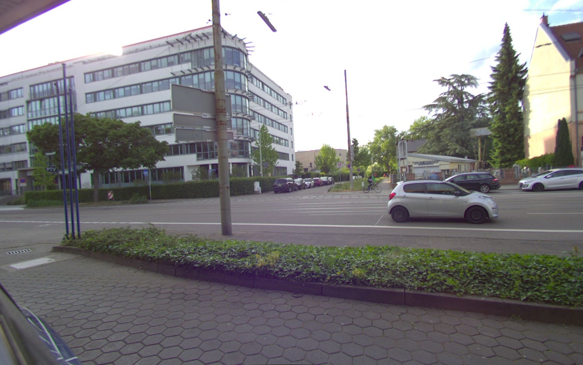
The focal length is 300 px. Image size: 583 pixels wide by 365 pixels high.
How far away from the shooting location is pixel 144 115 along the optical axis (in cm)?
4493

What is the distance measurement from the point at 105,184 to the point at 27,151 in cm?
1505

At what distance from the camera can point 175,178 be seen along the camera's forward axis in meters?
40.8

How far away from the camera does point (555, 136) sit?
97.0 feet

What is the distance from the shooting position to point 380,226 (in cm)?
1009

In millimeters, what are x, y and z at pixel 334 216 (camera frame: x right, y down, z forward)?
(2025, 1449, 12850)

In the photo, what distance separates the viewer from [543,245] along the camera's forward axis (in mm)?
6381

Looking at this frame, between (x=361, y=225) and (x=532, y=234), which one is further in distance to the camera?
(x=361, y=225)

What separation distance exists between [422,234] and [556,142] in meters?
31.1

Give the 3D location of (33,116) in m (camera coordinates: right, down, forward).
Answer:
(-48.05, -12.03, 57.50)

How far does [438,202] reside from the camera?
33.1ft

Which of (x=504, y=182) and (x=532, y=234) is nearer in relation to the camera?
(x=532, y=234)

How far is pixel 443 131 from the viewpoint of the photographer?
71.3 meters

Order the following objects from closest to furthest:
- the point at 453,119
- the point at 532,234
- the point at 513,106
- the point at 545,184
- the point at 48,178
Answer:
the point at 532,234 < the point at 545,184 < the point at 513,106 < the point at 48,178 < the point at 453,119

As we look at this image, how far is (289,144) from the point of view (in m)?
71.9

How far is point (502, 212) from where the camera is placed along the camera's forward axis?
37.5 ft

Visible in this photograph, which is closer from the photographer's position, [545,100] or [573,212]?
[573,212]

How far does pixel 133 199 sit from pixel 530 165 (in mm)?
44306

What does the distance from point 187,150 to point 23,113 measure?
34.3 metres

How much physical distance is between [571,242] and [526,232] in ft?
5.69

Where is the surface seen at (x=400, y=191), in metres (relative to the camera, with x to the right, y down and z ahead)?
(4.00, 0.34, 10.62)

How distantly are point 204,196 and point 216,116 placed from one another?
80.0 feet

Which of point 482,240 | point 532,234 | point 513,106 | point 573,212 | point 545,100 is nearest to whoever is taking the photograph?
point 482,240
